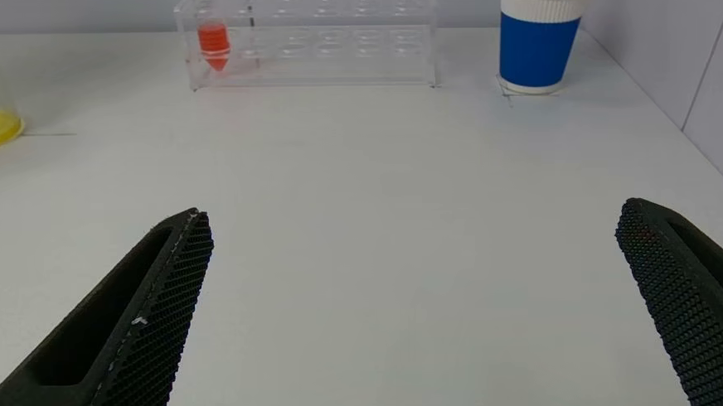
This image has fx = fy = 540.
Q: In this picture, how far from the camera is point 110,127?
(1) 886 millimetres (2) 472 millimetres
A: 2
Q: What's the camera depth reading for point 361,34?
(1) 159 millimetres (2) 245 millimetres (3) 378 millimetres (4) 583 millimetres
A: 4
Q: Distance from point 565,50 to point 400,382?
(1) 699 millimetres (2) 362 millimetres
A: 2
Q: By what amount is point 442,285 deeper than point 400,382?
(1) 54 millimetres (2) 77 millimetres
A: 1
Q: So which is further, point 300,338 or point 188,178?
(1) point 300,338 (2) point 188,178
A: 2
